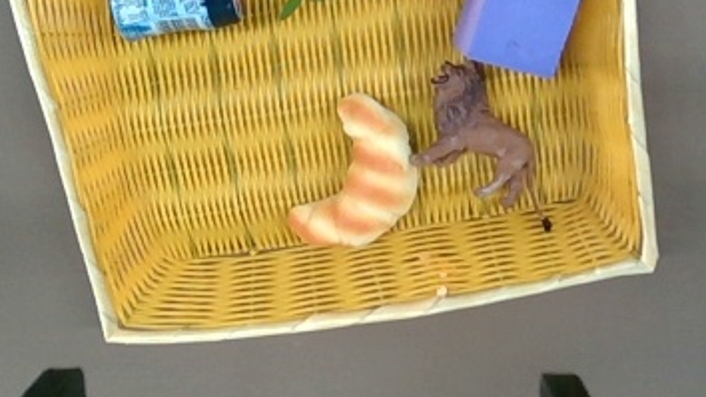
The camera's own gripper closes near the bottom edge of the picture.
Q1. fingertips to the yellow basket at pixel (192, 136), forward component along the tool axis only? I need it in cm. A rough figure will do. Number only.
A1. 41

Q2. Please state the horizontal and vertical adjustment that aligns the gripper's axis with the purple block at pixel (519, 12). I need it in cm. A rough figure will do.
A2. 11 right / 8 up

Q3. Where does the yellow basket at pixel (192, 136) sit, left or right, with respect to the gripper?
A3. left

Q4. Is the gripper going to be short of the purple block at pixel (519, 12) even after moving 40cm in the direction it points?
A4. Nope

